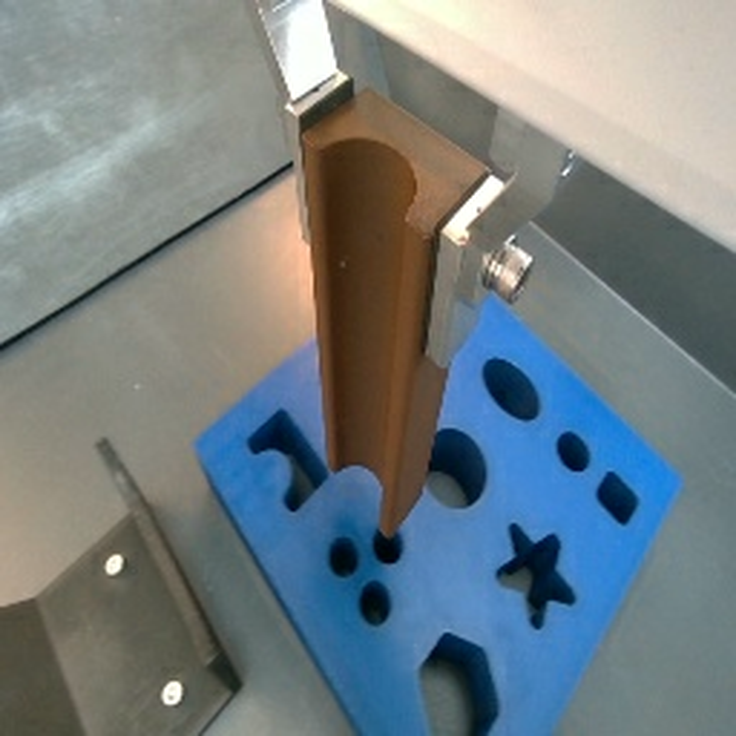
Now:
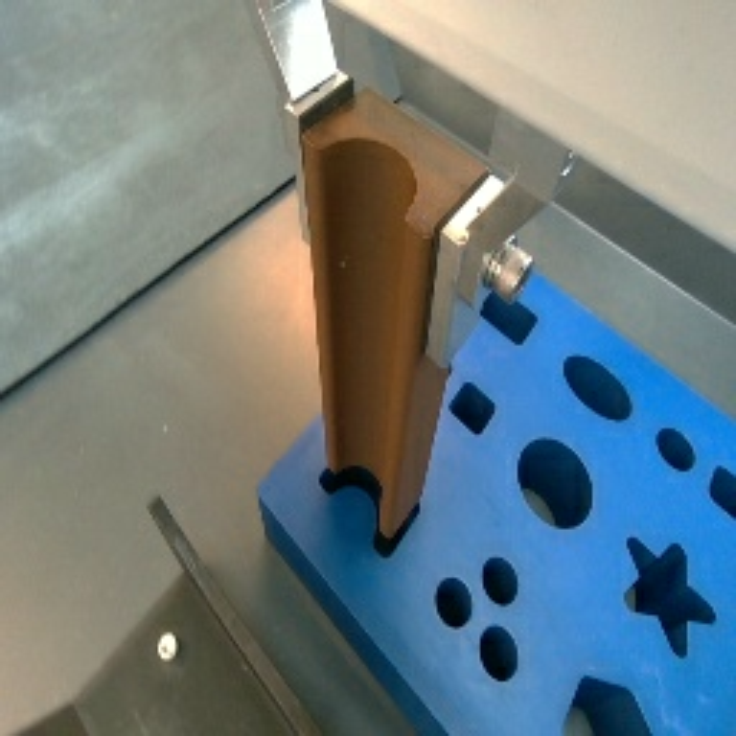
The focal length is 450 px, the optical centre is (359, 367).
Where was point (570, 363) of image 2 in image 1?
[489, 365]
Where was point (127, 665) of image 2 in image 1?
[81, 576]
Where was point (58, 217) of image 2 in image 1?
[61, 195]
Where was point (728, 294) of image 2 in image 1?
[672, 316]
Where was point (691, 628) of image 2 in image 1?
[551, 606]
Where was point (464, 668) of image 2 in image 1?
[343, 610]
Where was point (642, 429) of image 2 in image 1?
[546, 430]
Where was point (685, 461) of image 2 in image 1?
[580, 463]
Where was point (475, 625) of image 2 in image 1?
[359, 577]
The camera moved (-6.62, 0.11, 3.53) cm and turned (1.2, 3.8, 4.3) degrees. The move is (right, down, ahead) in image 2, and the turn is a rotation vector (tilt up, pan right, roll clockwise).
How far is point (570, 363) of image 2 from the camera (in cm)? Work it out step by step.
Same point in image 1: (489, 365)
Lens distortion: small
Without the rotation = (489, 365) rotated by (-1.2, -3.8, -4.3) degrees = (457, 366)
Shift in x = 457 − 570 = -113 px
Pixels from centre = 457 − 359 = 98 px
Depth = (focal length × move right − pixels from centre × move ahead) / shift = (450 × (-6.62) − 98 × 3.53) / (-113) = (-2979 − 345.94) / (-113) = -3324.94 / (-113) = 29.4 cm
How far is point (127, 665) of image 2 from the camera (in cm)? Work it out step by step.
Same point in image 1: (81, 576)
Lens distortion: small, but non-square pixels can throw off triangulation
Depth by eye ≈ 23.9 cm
